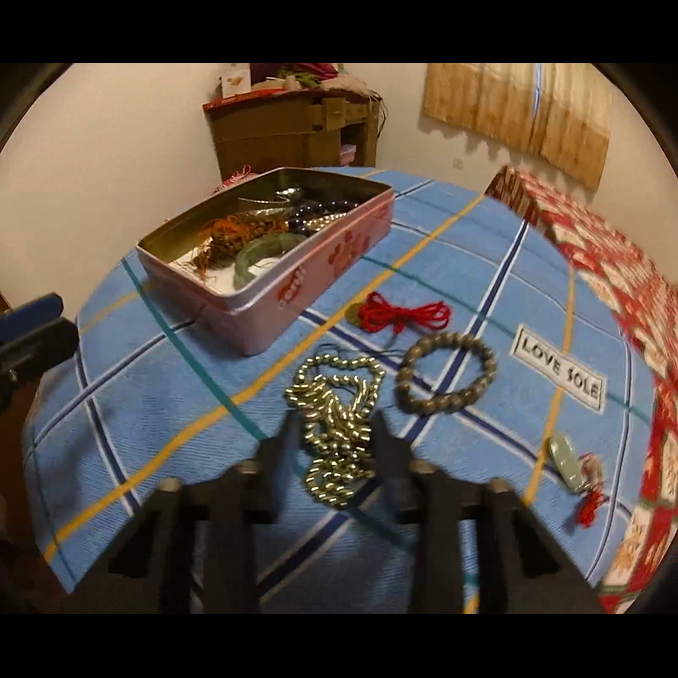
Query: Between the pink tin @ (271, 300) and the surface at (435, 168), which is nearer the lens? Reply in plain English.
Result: Of the pink tin @ (271, 300) and the surface at (435, 168), the one nearer the lens is the pink tin @ (271, 300).
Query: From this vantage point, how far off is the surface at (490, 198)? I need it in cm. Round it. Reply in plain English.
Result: The distance from the camera to the surface at (490, 198) comes out to 29cm.
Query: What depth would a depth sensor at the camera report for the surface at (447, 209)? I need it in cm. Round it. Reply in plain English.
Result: In this image, the depth of the surface at (447, 209) is roughly 25cm.
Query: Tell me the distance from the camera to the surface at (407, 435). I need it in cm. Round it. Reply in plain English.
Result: The distance from the camera to the surface at (407, 435) comes out to 11cm.
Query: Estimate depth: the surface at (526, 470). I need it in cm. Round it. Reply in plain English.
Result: The surface at (526, 470) lies at roughly 9cm from the camera.
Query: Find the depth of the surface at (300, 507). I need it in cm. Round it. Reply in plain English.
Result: The distance between the lens and the surface at (300, 507) is 9cm.
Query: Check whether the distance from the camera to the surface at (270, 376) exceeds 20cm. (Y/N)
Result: N
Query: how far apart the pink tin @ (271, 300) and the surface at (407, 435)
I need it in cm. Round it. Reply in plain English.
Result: The distance from the pink tin @ (271, 300) to the surface at (407, 435) is 9cm.
